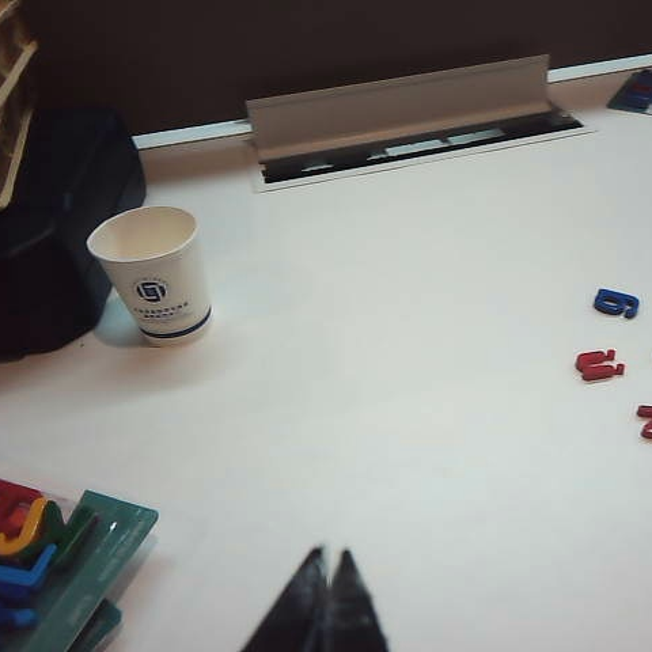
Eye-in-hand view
[request] If a grasp were aimed at the exact centre of this view, on which side of the cup would the gripper close, right or left?
[reply] right
[request] If the cup swapped spots with whatever lies at the centre of the frame, would the cup head left or right?
[reply] right
